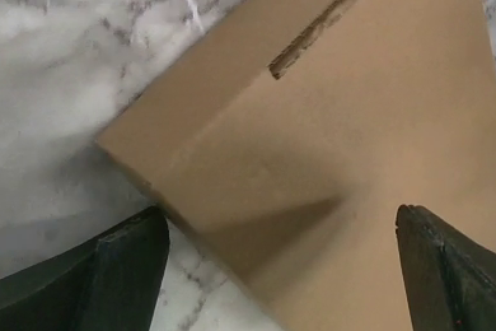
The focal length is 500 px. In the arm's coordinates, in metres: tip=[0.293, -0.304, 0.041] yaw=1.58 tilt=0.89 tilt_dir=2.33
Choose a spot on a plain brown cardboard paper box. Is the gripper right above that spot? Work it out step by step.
Plain brown cardboard paper box: pixel (282, 154)
Spot straight below the gripper: (282, 216)
Offset right in the picture ≈ -0.005 m
Offset up in the picture ≈ 0.022 m
Picture right, in the arm's axes = (cos(yaw), sin(yaw)) = (cos(1.58), sin(1.58)) = (-0.009, 1.000)
Picture up, in the arm's axes = (-sin(yaw), cos(yaw)) = (-1.000, -0.009)
Move = offset right × picture right + offset up × picture up = -0.005 × (-0.009, 1.000) + 0.022 × (-1.000, -0.009) = (-0.022, -0.005) m
Goal = tip + move = (0.293, -0.304) + (-0.022, -0.005) = (0.271, -0.309) m
Distance to move = √((-0.022)² + (-0.005)²) = 0.023 m
Lined up (within 0.02 m)? 0.023 ≥ 0.02, so no
